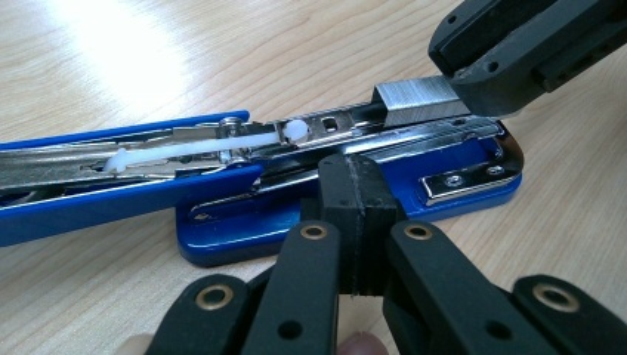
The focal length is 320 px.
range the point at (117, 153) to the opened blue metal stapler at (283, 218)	5 cm
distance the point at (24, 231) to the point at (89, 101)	9 cm
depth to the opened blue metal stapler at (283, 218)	11 cm
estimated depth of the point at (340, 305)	11 cm
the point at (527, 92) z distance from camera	10 cm
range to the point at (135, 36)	18 cm
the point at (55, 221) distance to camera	9 cm
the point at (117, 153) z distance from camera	9 cm
